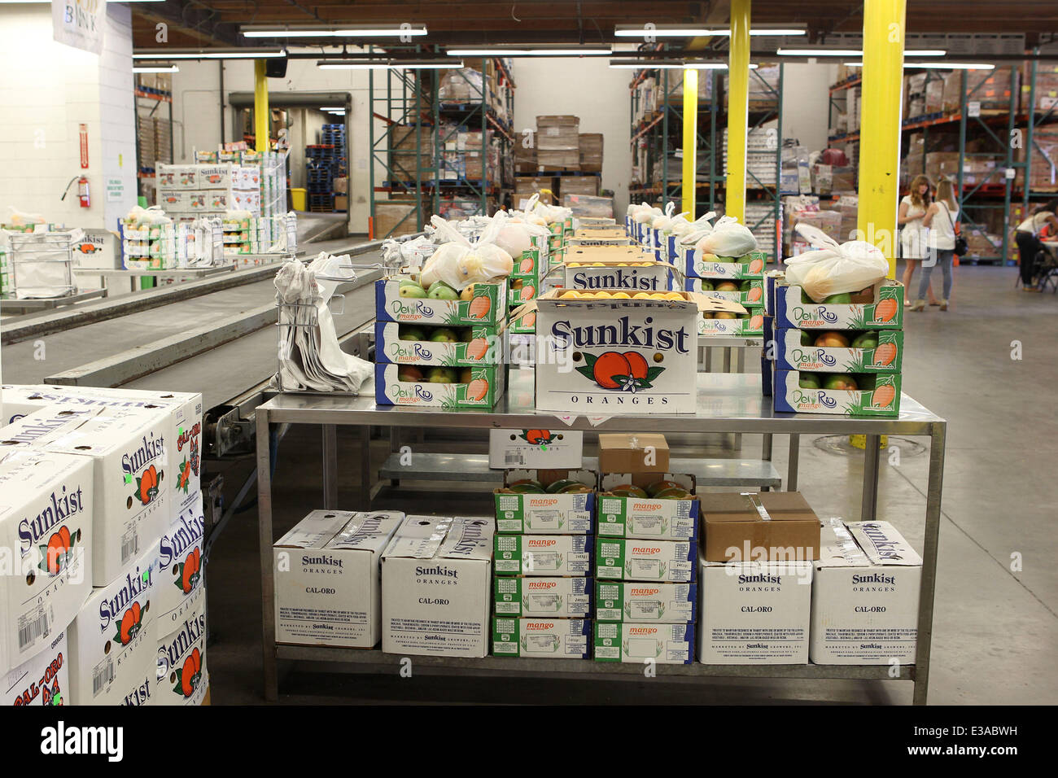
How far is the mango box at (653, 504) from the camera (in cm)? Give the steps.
Endpoints: (597, 507), (698, 507)
Actual size ≈ 28.3 cm
Size in the image = 698 - 597 = 101 px
Focal length ≈ 990 px
Depth = focal length · actual size / size in the image = 990 · 28.3 / 101 = 277.4 cm
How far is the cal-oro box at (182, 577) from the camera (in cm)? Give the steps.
Endpoints: (200, 497), (159, 640)
Actual size ≈ 34.2 cm
Size in the image = √((200 - 159)² + (640 - 497)²) = 149 px
Depth = focal length · actual size / size in the image = 990 · 34.2 / 149 = 227.2 cm
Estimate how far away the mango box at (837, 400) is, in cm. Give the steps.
Endpoints: (772, 392), (900, 395)
Actual size ≈ 35.3 cm
Size in the image = √((900 - 772)² + (395 - 392)²) = 128 px
Depth = focal length · actual size / size in the image = 990 · 35.3 / 128 = 273.0 cm
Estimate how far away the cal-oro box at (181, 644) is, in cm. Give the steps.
Endpoints: (197, 591), (196, 705)
Actual size ≈ 26.9 cm
Size in the image = √((197 - 196)² + (705 - 591)²) = 114 px
Depth = focal length · actual size / size in the image = 990 · 26.9 / 114 = 233.6 cm
